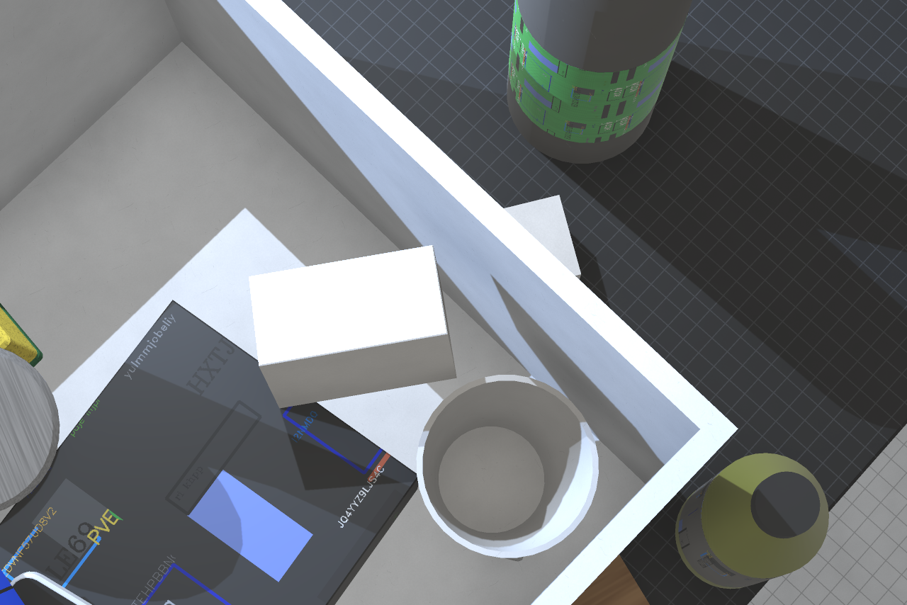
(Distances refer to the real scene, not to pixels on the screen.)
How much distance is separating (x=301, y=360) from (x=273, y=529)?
3.75 inches

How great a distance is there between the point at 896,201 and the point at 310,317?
38.1 cm

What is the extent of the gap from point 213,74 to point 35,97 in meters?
0.128

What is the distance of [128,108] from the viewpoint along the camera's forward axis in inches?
39.77

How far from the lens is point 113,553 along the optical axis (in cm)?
84.4

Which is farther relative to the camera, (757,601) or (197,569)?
(757,601)

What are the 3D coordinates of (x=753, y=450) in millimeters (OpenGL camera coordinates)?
(170, -84, -970)

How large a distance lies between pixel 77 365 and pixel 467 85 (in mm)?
280

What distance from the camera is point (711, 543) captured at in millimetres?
848

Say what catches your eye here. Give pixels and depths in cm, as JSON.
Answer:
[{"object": "bottle", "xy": [752, 522], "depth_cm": 81.2}]

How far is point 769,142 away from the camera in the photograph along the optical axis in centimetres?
101.0

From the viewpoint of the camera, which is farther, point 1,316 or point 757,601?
point 757,601

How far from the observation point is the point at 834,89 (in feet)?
3.335

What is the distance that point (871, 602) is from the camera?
1556 mm

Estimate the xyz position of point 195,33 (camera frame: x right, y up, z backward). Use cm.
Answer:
(-14.5, 15.1, -96.2)

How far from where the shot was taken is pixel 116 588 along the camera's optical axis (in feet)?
2.757

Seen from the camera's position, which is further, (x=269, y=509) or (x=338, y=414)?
(x=338, y=414)

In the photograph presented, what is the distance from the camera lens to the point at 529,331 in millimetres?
881
